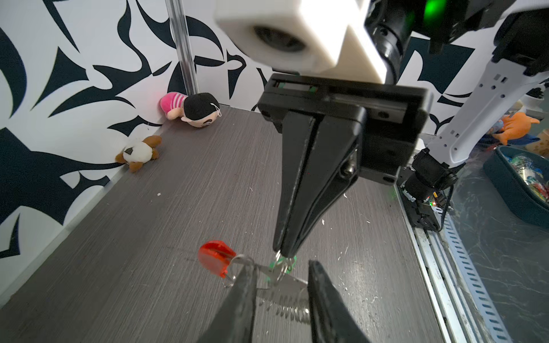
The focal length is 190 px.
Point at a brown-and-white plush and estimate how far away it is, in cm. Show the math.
Position in the image: (139, 151)
Edges: (134, 142), (146, 162)
Size in the image = √((146 − 134)² + (162 − 142)²) = 23 px
Physical size ≈ 5.7 cm
Depth = focal length × physical size / size in the image = 190 × 5.7 / 23 = 47.1 cm
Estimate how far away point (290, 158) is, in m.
0.11
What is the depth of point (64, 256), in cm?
34.2
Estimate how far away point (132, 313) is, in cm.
30.3
